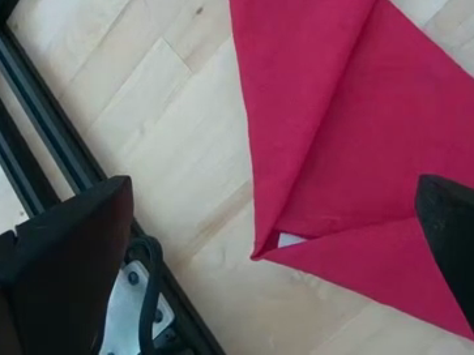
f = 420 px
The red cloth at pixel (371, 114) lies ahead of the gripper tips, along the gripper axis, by 5.3 in.
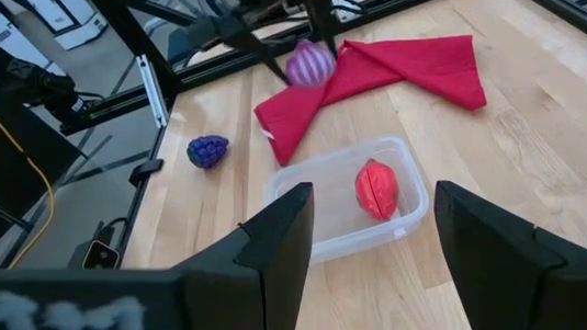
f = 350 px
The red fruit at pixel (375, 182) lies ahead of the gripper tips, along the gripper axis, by 9.6 in.
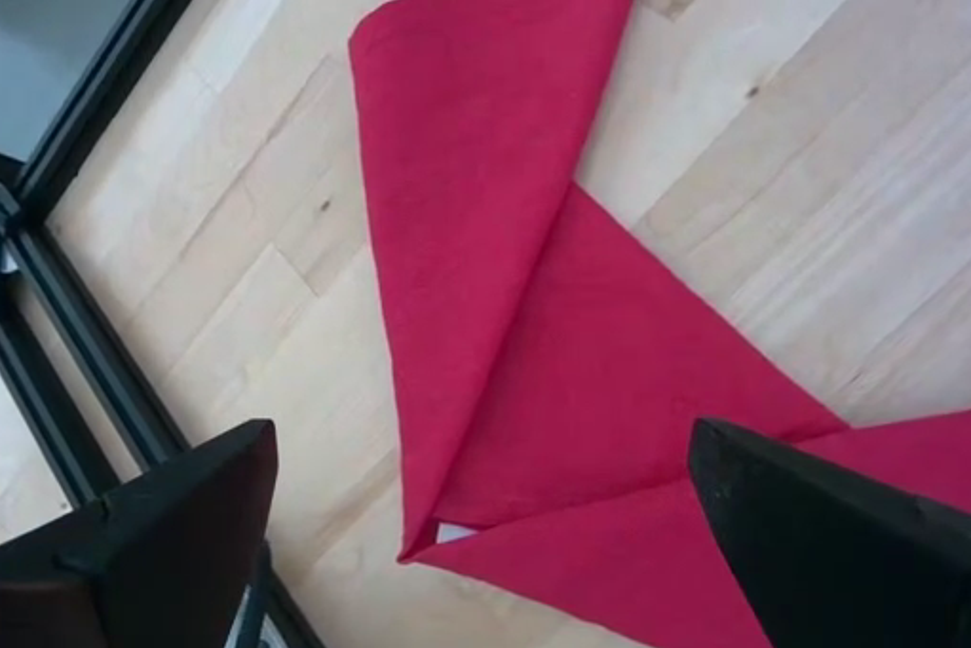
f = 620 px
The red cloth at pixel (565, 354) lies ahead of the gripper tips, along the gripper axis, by 5.5 in.
